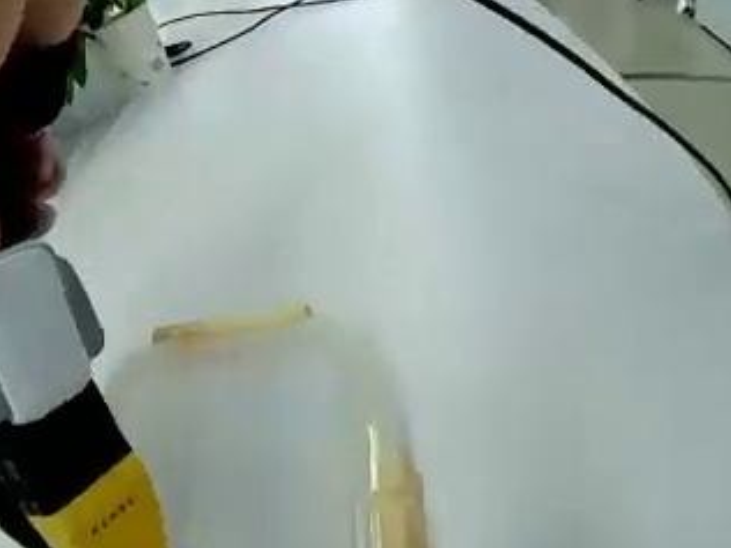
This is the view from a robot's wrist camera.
Operator: Give me the depth of the surface at <722, 350>. Give it in centimetres. Tell me briefly.
Robot: 19 cm, roughly.
Operator: is the surface at <190, 447> further away than 50 cm from cam
Write 1 for yes and 0 for no.
Robot: 0
Operator: depth of the surface at <165, 412>
Give it in centimetres. Tell me briefly.
Robot: 23 cm or so.
Operator: depth from camera for the surface at <468, 52>
Give it in centimetres. Tell me briefly.
Robot: Maybe 42 cm.
